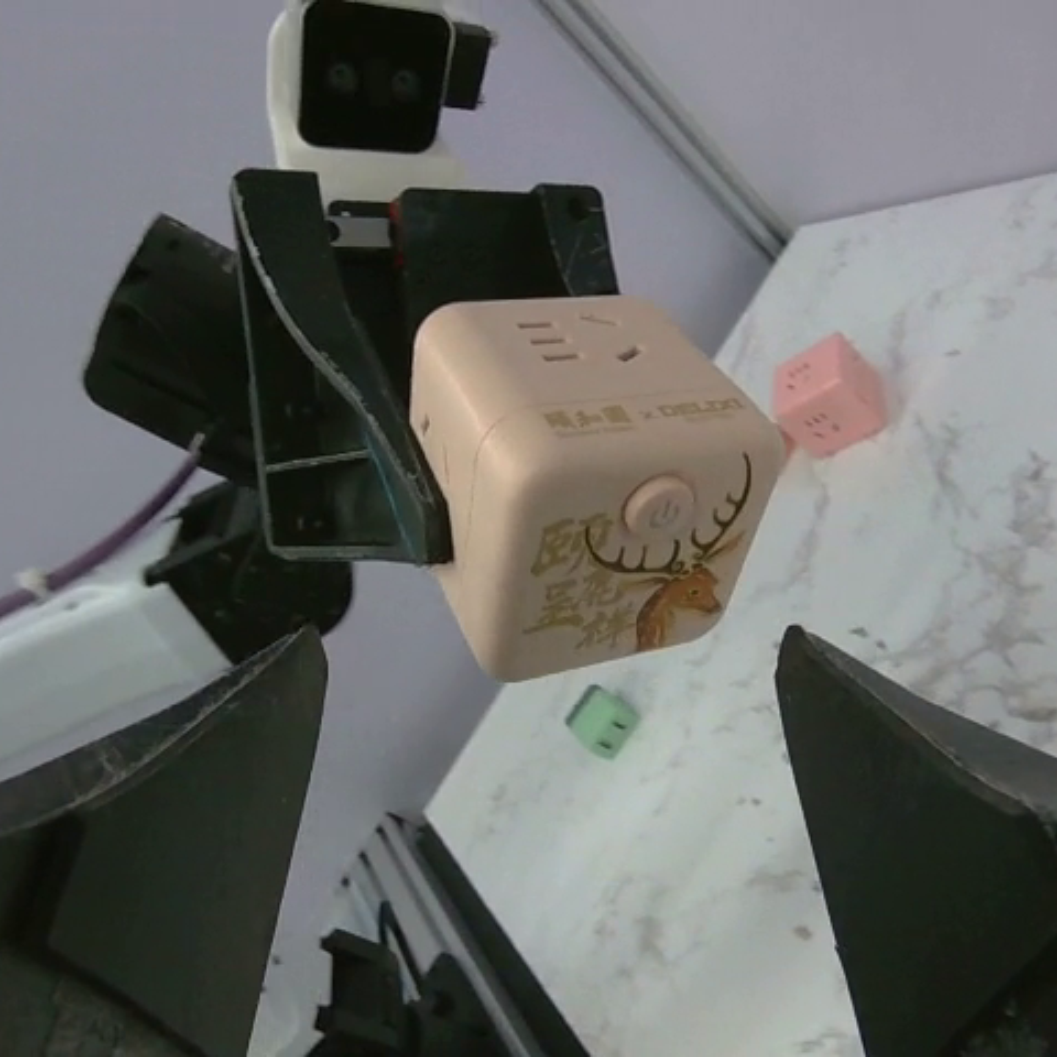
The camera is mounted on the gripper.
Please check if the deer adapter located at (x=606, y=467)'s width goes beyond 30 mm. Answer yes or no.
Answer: yes
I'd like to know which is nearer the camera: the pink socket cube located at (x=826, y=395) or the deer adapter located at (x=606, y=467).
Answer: the deer adapter
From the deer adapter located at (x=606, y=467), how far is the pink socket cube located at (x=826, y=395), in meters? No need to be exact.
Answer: 0.52 m
